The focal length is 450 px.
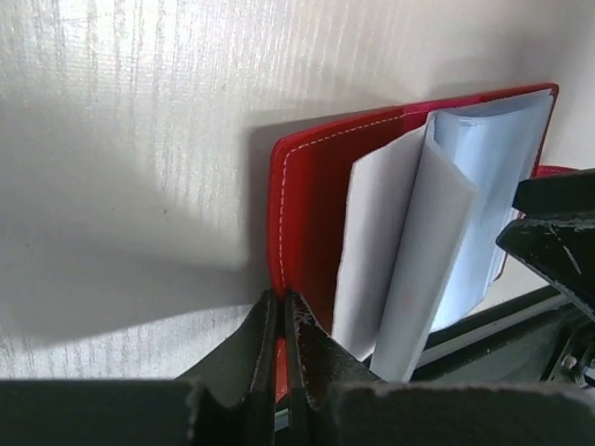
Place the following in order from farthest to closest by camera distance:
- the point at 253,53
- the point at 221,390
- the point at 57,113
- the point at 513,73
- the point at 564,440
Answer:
the point at 513,73
the point at 253,53
the point at 57,113
the point at 221,390
the point at 564,440

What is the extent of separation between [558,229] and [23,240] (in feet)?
0.556

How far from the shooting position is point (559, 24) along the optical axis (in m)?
0.189

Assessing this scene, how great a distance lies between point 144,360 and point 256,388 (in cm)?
7.4

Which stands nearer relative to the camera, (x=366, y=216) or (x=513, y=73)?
(x=366, y=216)

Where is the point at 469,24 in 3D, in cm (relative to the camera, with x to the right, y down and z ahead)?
(5.9, -6.7, 15.7)

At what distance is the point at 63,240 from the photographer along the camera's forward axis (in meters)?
0.103

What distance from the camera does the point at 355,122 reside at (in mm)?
138

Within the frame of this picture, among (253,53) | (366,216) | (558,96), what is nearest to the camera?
(253,53)

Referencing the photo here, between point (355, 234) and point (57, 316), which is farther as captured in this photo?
point (355, 234)

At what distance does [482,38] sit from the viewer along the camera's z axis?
16.3 cm

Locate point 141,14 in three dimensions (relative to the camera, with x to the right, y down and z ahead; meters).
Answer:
(-0.032, -0.043, 0.094)

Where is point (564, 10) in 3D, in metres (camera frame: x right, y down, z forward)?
(0.108, -0.086, 0.187)

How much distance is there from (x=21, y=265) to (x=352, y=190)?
8.8 cm

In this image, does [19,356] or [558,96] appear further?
[558,96]

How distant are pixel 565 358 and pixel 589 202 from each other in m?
0.252

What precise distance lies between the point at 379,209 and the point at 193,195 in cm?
6.2

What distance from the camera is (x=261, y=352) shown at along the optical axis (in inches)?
3.57

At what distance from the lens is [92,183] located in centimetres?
10.2

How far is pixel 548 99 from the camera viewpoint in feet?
0.644

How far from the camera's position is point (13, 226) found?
3.75 inches

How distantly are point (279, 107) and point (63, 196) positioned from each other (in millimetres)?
59

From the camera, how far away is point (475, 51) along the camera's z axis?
164 mm
